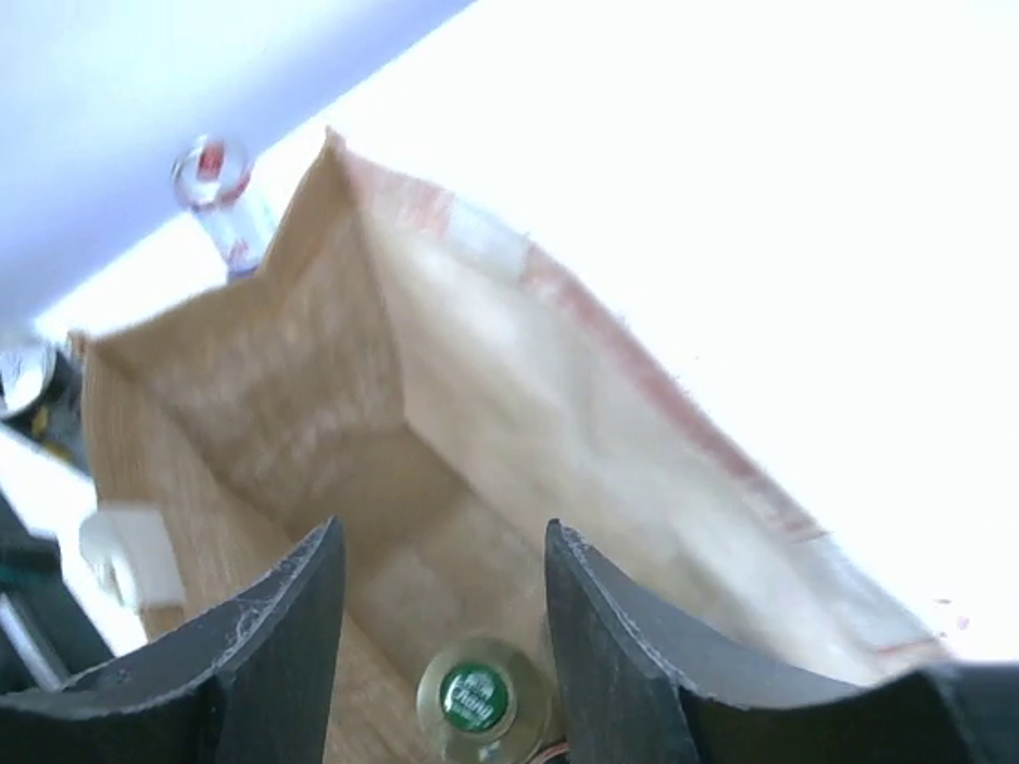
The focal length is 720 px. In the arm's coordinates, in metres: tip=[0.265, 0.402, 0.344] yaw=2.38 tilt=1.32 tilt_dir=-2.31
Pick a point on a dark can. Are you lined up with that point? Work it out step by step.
Dark can: pixel (39, 403)
Going straight down, the gripper lands at: (485, 660)
Error right in the image ≈ -0.241 m
Error up in the image ≈ 0.144 m
Image right, in the arm's axes = (cos(yaw), sin(yaw)) = (cos(2.38), sin(2.38)) = (-0.724, 0.690)
Image up, in the arm's axes = (-sin(yaw), cos(yaw)) = (-0.690, -0.724)
Move = error right * image right + error up * image up = -0.241 * (-0.724, 0.690) + 0.144 * (-0.690, -0.724) = (0.075, -0.271) m
Target = tip + move = (0.265, 0.402) + (0.075, -0.271) = (0.340, 0.131) m
Length of the move = sqrt(0.075^2 + (-0.271)^2) = 0.281 m
Lined up (within 0.02 m)? 0.281 >= 0.02, so no
